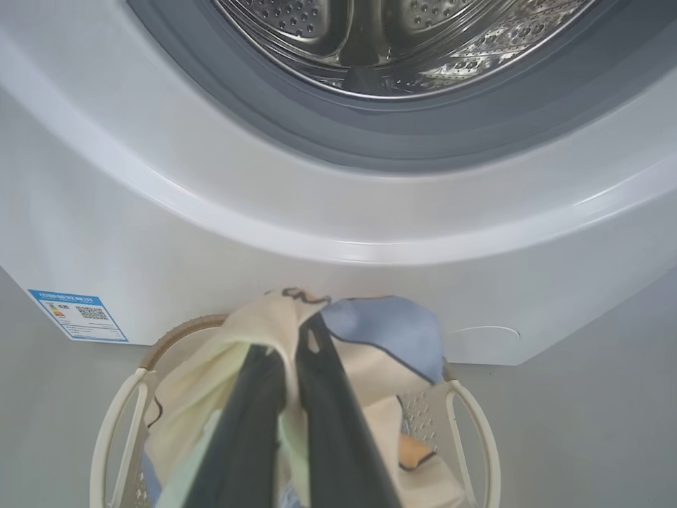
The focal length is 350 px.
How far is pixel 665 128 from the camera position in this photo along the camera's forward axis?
219 mm

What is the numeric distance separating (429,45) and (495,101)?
0.29 metres

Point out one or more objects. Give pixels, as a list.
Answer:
- cream-and-blue garment [387,332]

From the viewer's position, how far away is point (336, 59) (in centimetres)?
46.8

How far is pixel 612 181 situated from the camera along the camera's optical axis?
0.25 metres

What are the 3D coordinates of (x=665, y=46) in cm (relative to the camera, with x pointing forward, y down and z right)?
(17.7, -10.5, 16.6)

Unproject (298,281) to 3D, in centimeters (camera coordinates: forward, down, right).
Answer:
(29.5, 2.4, -3.4)

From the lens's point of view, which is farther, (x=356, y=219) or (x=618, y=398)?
(x=618, y=398)

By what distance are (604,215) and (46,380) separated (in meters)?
0.56

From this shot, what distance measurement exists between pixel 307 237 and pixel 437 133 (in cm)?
11.7

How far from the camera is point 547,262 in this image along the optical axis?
11.63 inches

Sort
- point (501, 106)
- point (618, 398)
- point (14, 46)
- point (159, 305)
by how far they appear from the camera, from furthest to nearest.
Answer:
1. point (618, 398)
2. point (159, 305)
3. point (501, 106)
4. point (14, 46)

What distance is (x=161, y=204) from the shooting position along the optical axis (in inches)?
8.41

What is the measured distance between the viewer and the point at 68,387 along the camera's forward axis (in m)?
0.36

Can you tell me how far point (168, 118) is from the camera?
0.607ft

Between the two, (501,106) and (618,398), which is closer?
(501,106)

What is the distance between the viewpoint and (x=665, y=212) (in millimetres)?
256

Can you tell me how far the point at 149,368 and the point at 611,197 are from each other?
0.37m
